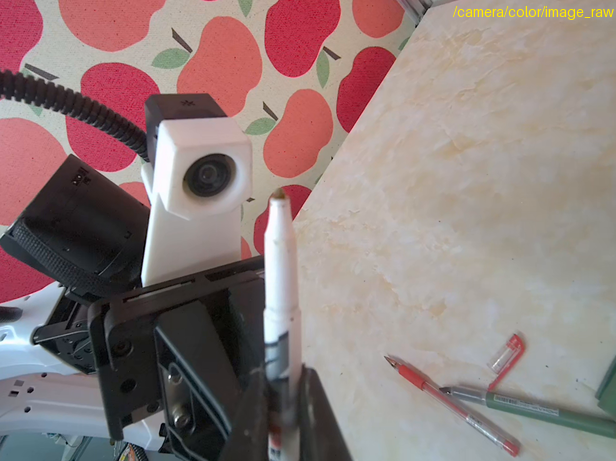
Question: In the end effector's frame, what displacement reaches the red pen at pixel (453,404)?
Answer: 15.9 cm to the right / 19.8 cm down / 12.0 cm forward

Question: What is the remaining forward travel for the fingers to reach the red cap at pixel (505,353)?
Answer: 13.3 cm

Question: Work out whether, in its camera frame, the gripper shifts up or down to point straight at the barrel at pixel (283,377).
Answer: up

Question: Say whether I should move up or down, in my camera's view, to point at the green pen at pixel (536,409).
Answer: down

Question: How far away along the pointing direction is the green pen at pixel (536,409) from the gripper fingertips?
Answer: 8.8 cm

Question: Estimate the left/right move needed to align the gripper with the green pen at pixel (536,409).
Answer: 19.6 cm to the right

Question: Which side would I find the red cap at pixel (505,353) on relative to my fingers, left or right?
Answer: right

